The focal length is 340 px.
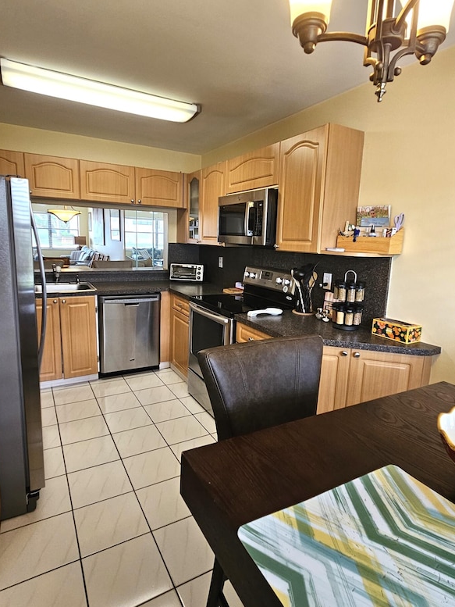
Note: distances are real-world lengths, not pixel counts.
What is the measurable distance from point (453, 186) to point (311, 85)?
1.12 meters

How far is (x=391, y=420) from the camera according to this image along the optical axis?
109 centimetres

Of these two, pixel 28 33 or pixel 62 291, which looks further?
pixel 62 291

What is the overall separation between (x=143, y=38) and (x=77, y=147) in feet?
6.60

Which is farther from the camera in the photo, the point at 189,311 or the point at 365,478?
the point at 189,311

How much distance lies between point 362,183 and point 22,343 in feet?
7.25

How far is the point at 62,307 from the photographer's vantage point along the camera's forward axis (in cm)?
309

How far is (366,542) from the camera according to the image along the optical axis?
0.65m

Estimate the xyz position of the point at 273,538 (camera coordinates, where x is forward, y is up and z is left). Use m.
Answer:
(0.65, -0.44, -0.09)

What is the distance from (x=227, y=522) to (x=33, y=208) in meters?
4.07

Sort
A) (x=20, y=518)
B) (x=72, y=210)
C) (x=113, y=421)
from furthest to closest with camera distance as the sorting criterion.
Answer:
1. (x=72, y=210)
2. (x=113, y=421)
3. (x=20, y=518)

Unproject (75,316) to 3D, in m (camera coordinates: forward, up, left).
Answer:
(3.18, -0.12, 1.41)

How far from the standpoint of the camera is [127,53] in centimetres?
188

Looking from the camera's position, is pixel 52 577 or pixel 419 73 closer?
pixel 52 577

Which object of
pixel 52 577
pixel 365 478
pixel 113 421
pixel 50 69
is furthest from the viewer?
pixel 113 421

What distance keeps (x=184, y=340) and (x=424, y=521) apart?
276 cm

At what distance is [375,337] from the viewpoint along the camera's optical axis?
2.02 metres

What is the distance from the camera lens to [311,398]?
137cm

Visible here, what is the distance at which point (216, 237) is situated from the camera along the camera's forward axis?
3.30m

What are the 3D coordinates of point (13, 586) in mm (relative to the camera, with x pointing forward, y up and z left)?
(1429, -1149, 871)

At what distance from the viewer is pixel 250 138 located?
3.26 metres

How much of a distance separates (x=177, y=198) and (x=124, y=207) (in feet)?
2.01

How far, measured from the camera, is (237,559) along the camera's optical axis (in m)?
0.66
